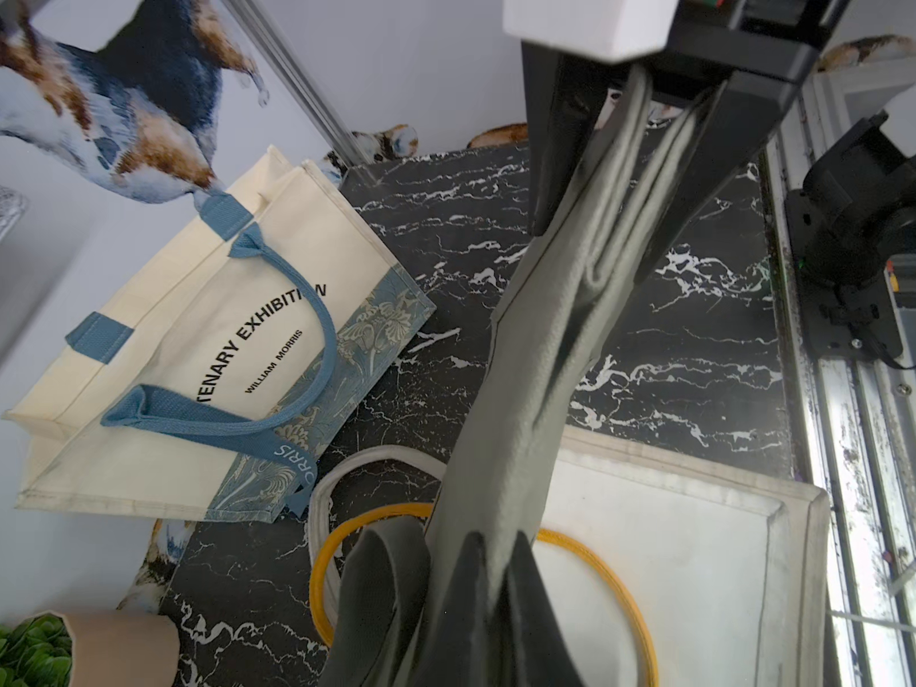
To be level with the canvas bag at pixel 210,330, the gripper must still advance 25.7cm.
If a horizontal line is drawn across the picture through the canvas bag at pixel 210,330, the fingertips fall below it.
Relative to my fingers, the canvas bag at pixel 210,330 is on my left.
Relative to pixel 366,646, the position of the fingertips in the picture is higher.
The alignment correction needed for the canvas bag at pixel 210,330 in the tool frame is 26.6cm left and 6.9cm down.
